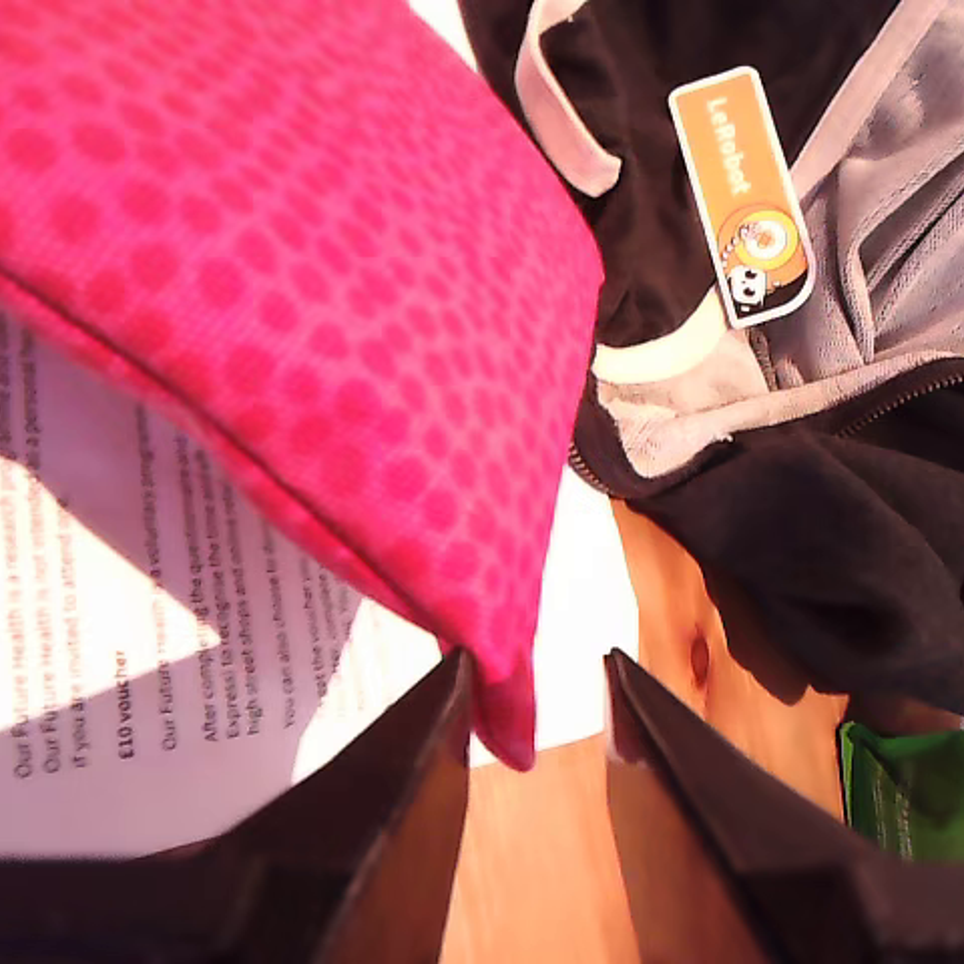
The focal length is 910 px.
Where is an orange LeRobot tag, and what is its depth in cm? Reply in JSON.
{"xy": [740, 175], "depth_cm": 35.5}
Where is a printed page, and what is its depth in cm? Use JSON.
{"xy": [111, 663], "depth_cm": 16.6}
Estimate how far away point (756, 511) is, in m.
0.294
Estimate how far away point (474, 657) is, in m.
0.128
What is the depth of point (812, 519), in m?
0.285
